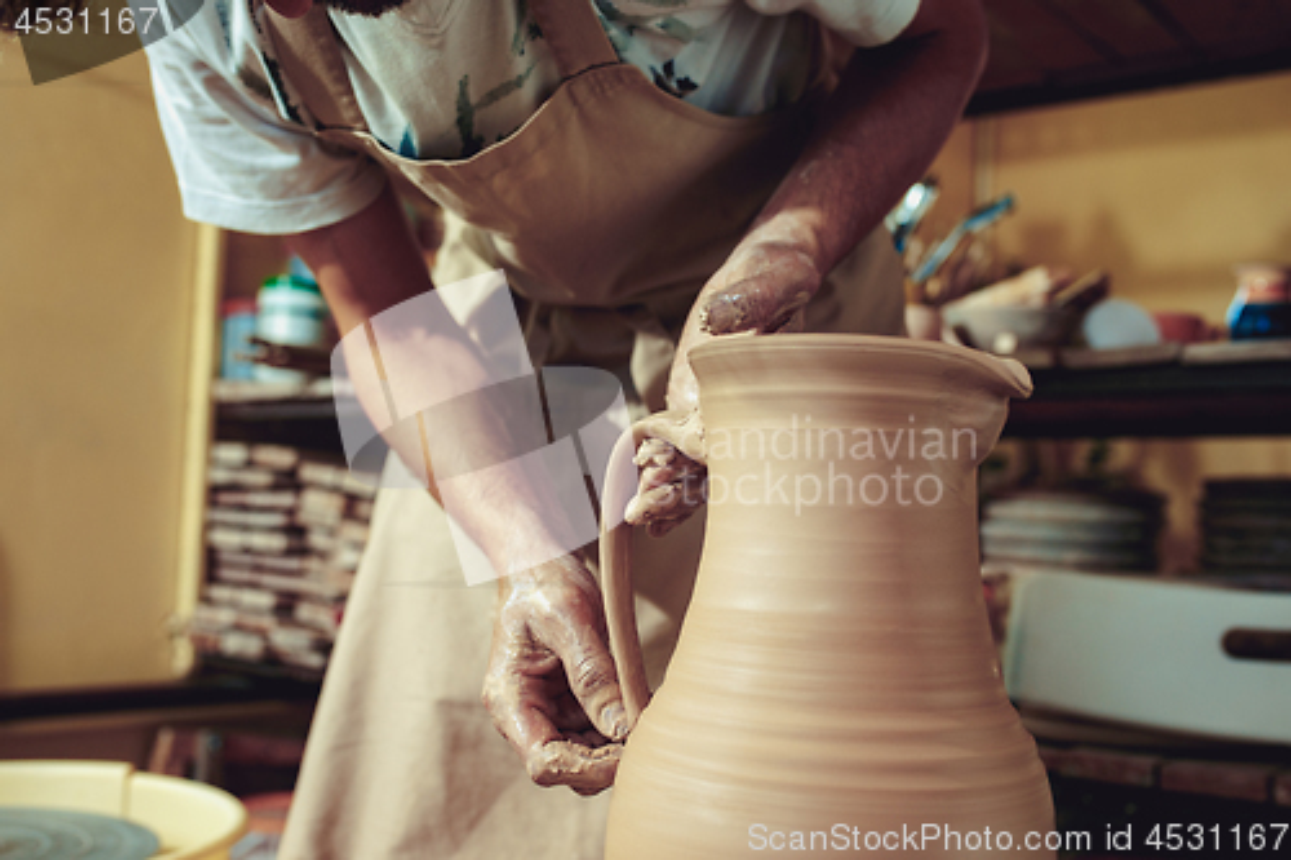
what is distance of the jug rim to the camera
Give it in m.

0.73 metres

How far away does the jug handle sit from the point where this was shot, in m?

0.81 metres

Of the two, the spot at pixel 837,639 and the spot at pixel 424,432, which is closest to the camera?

the spot at pixel 837,639

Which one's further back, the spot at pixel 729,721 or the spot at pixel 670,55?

the spot at pixel 670,55

